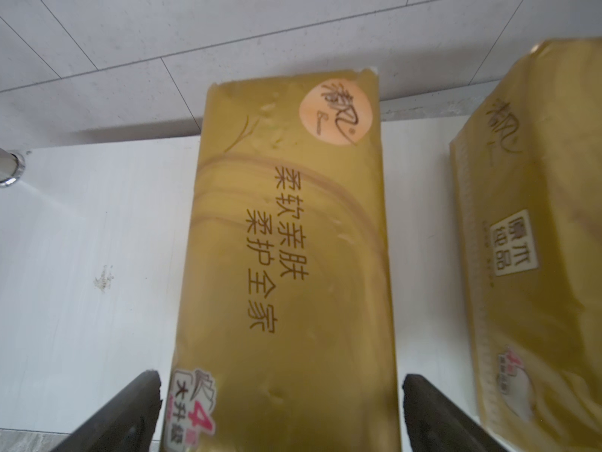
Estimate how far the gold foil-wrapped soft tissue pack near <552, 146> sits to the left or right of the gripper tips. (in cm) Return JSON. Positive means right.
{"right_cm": 10.4}
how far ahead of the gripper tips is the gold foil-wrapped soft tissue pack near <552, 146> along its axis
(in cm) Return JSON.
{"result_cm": 4.0}
